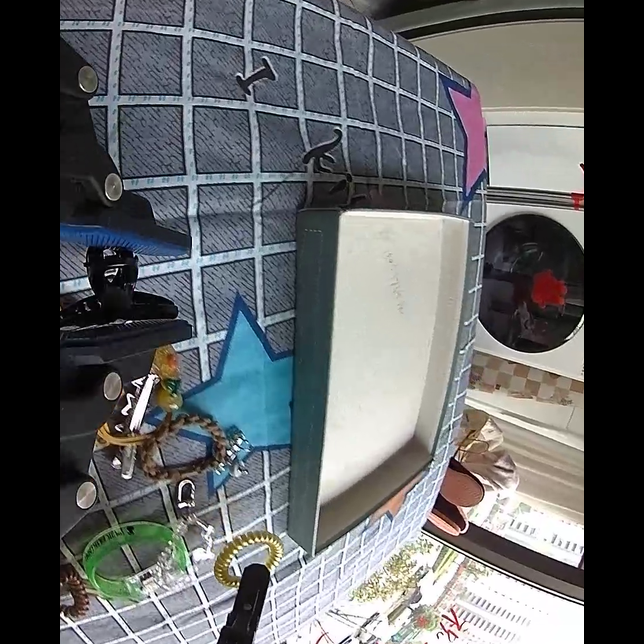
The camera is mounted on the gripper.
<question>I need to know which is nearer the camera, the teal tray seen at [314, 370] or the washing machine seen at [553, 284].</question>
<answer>The teal tray is nearer the lens.</answer>
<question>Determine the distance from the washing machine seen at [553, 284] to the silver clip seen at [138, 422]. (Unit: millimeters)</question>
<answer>About 1278 millimetres.</answer>
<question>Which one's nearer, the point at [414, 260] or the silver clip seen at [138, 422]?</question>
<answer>It looks like the silver clip seen at [138, 422] is nearer.</answer>
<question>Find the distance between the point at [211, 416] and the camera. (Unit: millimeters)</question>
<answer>It's about 204 millimetres away.</answer>
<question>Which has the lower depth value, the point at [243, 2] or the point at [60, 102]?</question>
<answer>The point at [60, 102] is nearer.</answer>
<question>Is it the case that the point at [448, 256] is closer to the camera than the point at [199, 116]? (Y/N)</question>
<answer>N</answer>
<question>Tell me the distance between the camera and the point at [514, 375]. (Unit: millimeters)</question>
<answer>1316 millimetres or so.</answer>
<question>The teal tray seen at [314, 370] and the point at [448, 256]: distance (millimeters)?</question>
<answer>approx 215 millimetres</answer>
